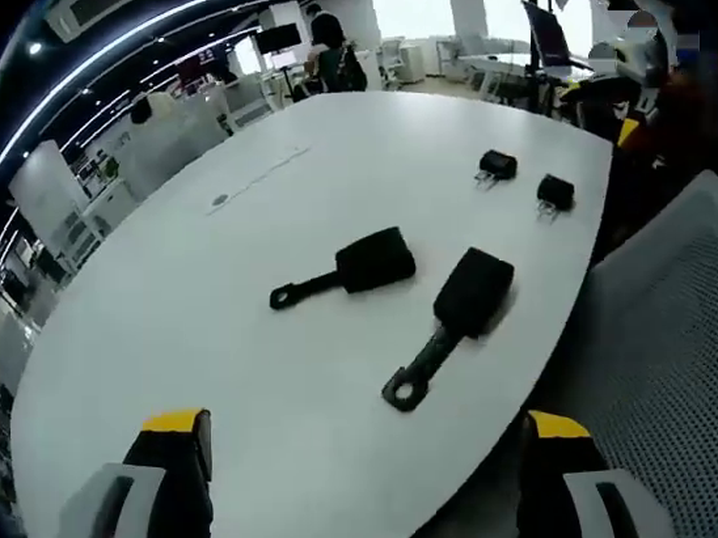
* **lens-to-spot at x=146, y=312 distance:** 31.8 cm.
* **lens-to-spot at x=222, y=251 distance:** 36.6 cm.
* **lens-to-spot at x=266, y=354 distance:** 24.2 cm.
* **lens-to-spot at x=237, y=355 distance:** 24.5 cm.
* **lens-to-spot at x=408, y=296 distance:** 25.6 cm.
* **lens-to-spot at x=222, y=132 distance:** 93.5 cm.
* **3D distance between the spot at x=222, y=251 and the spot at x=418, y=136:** 42.6 cm.
